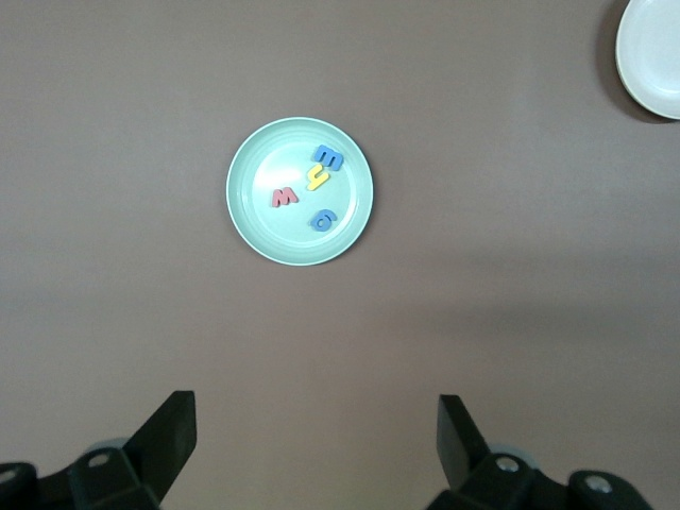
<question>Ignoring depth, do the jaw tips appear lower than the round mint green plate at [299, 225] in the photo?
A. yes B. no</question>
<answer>A. yes</answer>
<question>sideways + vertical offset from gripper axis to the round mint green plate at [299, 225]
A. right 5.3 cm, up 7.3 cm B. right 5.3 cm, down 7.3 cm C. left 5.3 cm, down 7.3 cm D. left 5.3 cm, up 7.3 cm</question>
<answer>D. left 5.3 cm, up 7.3 cm</answer>
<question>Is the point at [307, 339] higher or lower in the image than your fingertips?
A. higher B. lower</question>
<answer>A. higher</answer>
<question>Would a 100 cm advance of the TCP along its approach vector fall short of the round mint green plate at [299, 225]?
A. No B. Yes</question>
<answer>A. No</answer>
